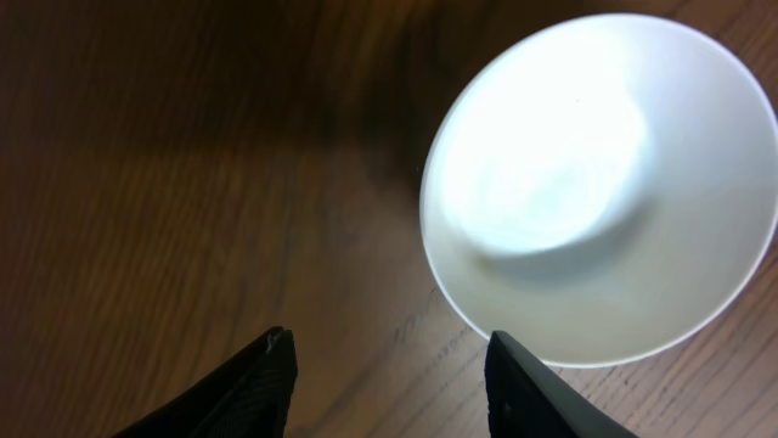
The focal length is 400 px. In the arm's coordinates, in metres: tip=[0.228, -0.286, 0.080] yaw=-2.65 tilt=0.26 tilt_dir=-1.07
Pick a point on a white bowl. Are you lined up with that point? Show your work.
White bowl: pixel (596, 263)
Spot straight below the gripper: (386, 260)
Gap right in the image ≈ 0.093 m
Gap up in the image ≈ 0.001 m
Image right, in the arm's axes = (cos(yaw), sin(yaw)) = (cos(-2.65), sin(-2.65)) = (-0.882, -0.472)
Image up, in the arm's axes = (-sin(yaw), cos(yaw)) = (0.472, -0.882)
Move = gap right * image right + gap up * image up = 0.093 * (-0.882, -0.472) + 0.001 * (0.472, -0.882) = (-0.082, -0.045) m
Goal = tip + move = (0.228, -0.286) + (-0.082, -0.045) = (0.146, -0.331) m
Distance to move = sqrt((-0.082)^2 + (-0.045)^2) = 0.094 m
Lined up (within 0.02 m)? 0.094 >= 0.02, so no
